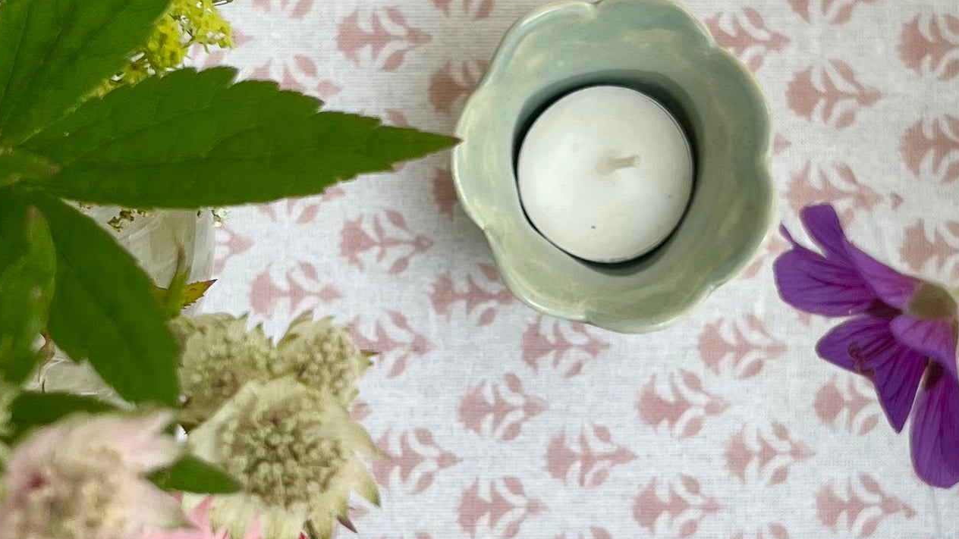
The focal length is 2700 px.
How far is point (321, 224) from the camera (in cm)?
56.7
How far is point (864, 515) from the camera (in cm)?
57.3
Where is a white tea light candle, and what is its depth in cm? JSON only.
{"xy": [605, 173], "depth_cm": 55.6}
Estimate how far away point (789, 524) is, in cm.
57.3
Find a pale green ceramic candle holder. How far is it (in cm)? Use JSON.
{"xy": [683, 93], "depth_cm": 56.0}
